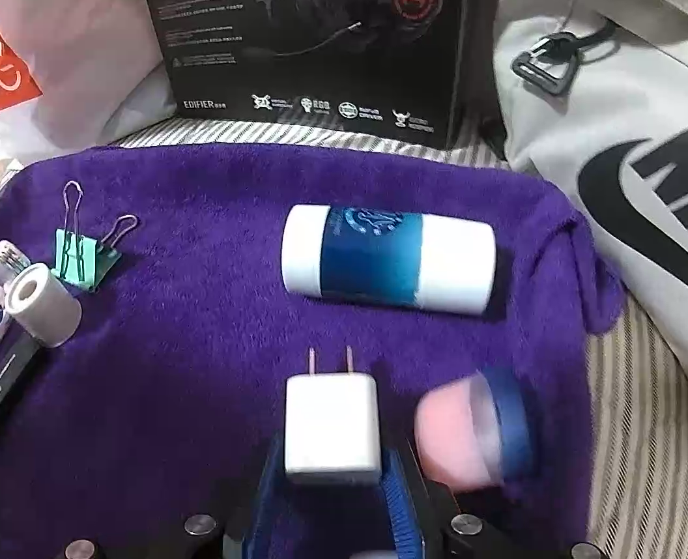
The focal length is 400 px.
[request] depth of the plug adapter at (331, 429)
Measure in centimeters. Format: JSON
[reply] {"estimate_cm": 10.2}
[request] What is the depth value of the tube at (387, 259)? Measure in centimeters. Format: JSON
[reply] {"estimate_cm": 13.4}
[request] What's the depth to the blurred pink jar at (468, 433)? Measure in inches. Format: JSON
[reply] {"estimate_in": 4.0}
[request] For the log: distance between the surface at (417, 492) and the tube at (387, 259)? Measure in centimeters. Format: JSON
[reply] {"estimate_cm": 7.6}
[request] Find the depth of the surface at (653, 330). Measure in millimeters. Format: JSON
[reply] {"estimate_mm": 150}
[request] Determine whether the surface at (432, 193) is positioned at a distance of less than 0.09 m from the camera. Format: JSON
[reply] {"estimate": false}
